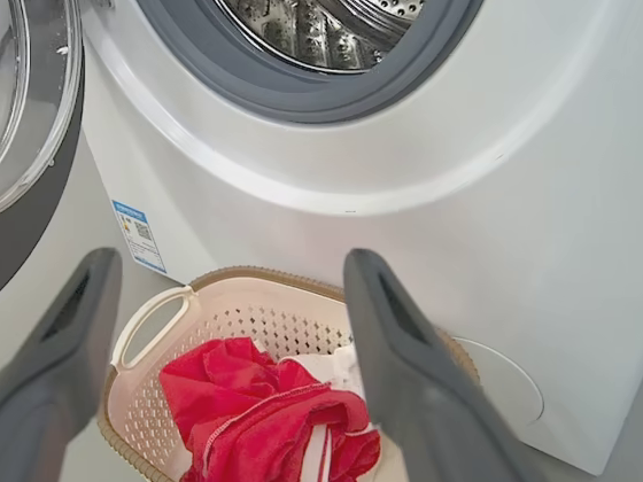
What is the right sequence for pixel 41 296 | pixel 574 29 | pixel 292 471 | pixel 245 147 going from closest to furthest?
1. pixel 574 29
2. pixel 292 471
3. pixel 245 147
4. pixel 41 296

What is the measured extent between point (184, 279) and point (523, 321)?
0.444 meters

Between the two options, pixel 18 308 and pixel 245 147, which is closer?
pixel 245 147

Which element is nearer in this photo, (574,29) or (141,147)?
(574,29)

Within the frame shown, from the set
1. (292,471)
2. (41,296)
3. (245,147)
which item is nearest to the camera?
(292,471)

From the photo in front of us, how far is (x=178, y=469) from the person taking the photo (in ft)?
1.796

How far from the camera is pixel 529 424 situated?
1.803 ft

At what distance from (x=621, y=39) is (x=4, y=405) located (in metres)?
0.347

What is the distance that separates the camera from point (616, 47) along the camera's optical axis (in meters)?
0.327

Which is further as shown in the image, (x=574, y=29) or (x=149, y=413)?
(x=149, y=413)

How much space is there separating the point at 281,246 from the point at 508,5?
0.312 m

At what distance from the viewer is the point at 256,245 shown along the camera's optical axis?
2.012ft

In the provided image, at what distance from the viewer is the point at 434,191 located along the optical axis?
17.71 inches

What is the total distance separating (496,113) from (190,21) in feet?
0.998

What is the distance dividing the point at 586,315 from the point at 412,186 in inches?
6.00

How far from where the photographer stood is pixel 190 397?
50.1cm

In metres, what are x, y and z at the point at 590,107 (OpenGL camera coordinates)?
(0.151, 0.077, -0.353)

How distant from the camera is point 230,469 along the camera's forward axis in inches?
17.55

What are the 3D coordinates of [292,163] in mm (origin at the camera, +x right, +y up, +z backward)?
(-30, 74, -535)

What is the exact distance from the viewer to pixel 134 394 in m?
0.532

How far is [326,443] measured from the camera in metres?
0.468

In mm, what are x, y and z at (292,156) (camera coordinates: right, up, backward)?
(-29, 79, -530)

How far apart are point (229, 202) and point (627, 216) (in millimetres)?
352
